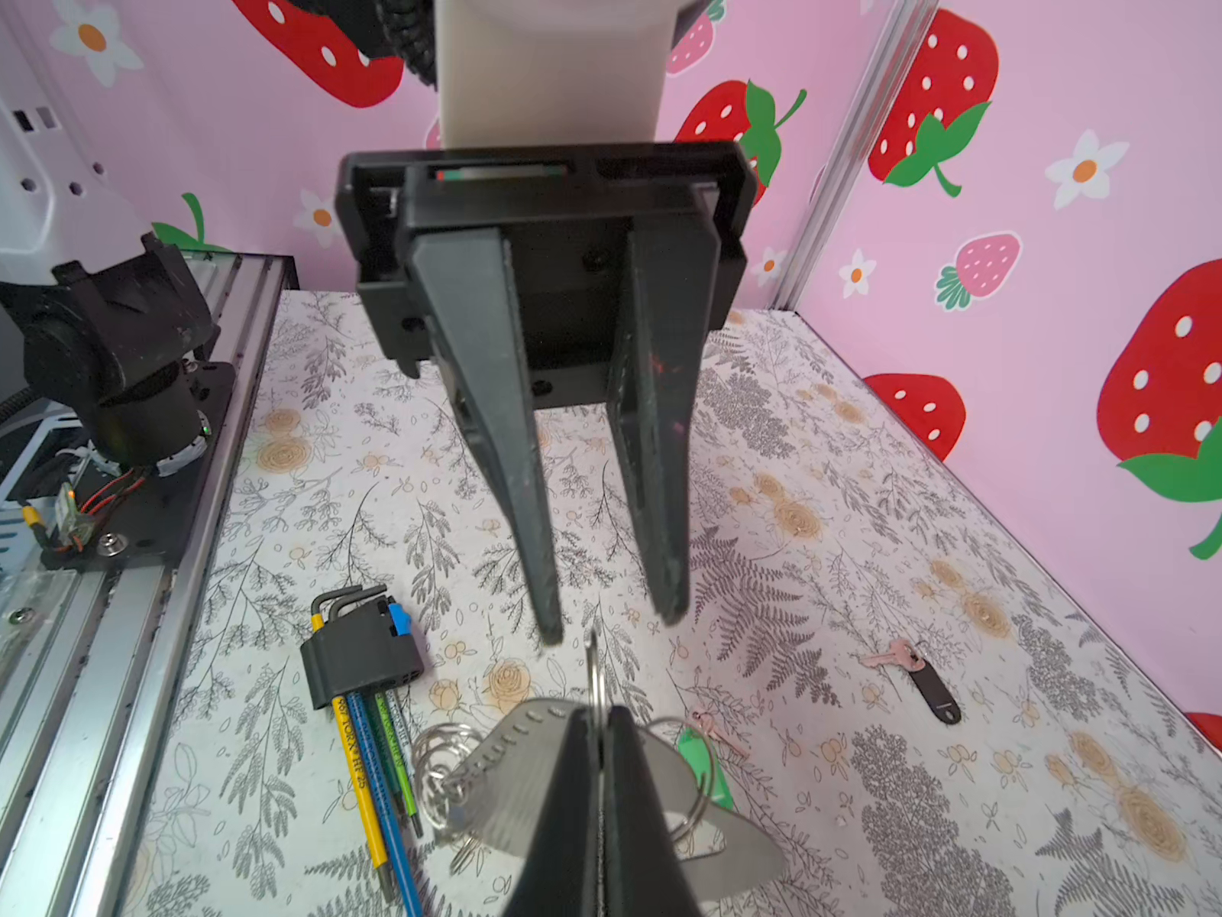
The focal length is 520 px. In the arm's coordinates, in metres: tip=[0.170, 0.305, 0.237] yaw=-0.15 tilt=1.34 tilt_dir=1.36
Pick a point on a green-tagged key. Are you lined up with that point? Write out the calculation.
Green-tagged key: pixel (699, 766)
Going straight down, the gripper lands: below the image
Gap right in the image ≈ 0.115 m
Gap up in the image ≈ 0.080 m
Image right, in the arm's axes = (cos(yaw), sin(yaw)) = (cos(-0.15), sin(-0.15)) = (0.989, -0.149)
Image up, in the arm's axes = (-sin(yaw), cos(yaw)) = (0.149, 0.989)
Move = gap right × image right + gap up × image up = 0.115 × (0.989, -0.149) + 0.080 × (0.149, 0.989) = (0.126, 0.062) m
Target = tip + move = (0.170, 0.305) + (0.126, 0.062) = (0.296, 0.367) m
Length of the move = √(0.126² + 0.062²) = 0.140 m
Lined up (within 0.02 m)? 0.140 ≥ 0.02, so no
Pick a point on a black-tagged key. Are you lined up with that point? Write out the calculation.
Black-tagged key: pixel (932, 698)
Going straight down, the gripper lands: below the image
Gap right in the image ≈ 0.306 m
Gap up in the image ≈ 0.134 m
Image right, in the arm's axes = (cos(yaw), sin(yaw)) = (cos(-0.15), sin(-0.15)) = (0.989, -0.149)
Image up, in the arm's axes = (-sin(yaw), cos(yaw)) = (0.149, 0.989)
Move = gap right × image right + gap up × image up = 0.306 × (0.989, -0.149) + 0.134 × (0.149, 0.989) = (0.323, 0.087) m
Target = tip + move = (0.170, 0.305) + (0.323, 0.087) = (0.493, 0.392) m
Length of the move = √(0.323² + 0.087²) = 0.335 m
Lined up (within 0.02 m)? 0.335 ≥ 0.02, so no
